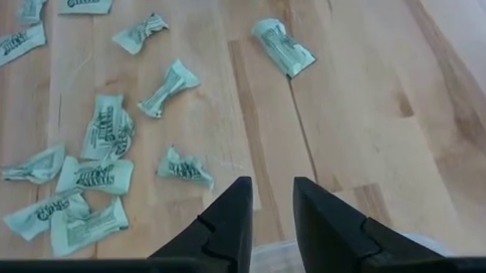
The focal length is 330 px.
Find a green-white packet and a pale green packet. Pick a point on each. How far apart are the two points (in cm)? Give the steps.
Green-white packet: pixel (291, 55), depth ≈ 28.1 cm
Pale green packet: pixel (131, 38), depth ≈ 30.4 cm
Difference across the image ≈ 14.8 cm
Depth difference = 30.4 - 28.1 = 2.3 cm
Distance = √(difference across the image² + depth difference²) = √(14.8² + 2.3²) = 15.0 cm
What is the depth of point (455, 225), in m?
0.220
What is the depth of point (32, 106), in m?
0.305
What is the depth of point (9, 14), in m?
0.354
